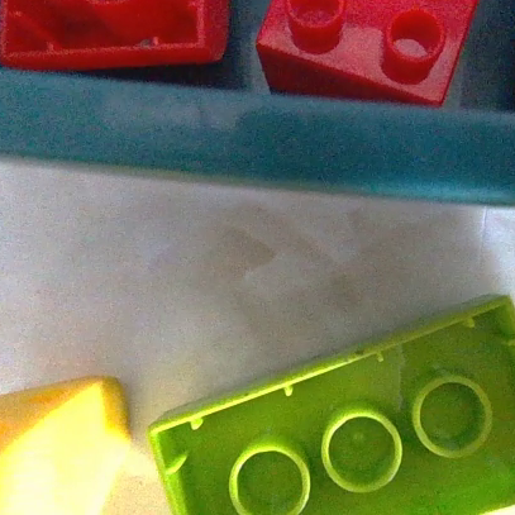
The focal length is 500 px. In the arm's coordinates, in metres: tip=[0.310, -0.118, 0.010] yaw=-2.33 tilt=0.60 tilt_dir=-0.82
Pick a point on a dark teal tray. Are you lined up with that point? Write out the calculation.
Dark teal tray: pixel (491, 148)
Going straight down, the gripper lands at: (333, 397)
Gap right in the picture ≈ 0.006 m
Gap up in the picture ≈ 0.028 m
Picture right, in the arm's axes = (cos(yaw), sin(yaw)) = (cos(-2.33), sin(-2.33)) = (-0.688, -0.725)
Picture up, in the arm's axes = (-sin(yaw), cos(yaw)) = (0.725, -0.688)
Move = gap right × picture right + gap up × picture up = 0.006 × (-0.688, -0.725) + 0.028 × (0.725, -0.688) = (0.016, -0.024) m
Target = tip + move = (0.310, -0.118) + (0.016, -0.024) = (0.326, -0.142) m
Length of the move = √(0.016² + (-0.024)²) = 0.029 m
Lined up (within 0.02 m)? 0.029 ≥ 0.02, so no
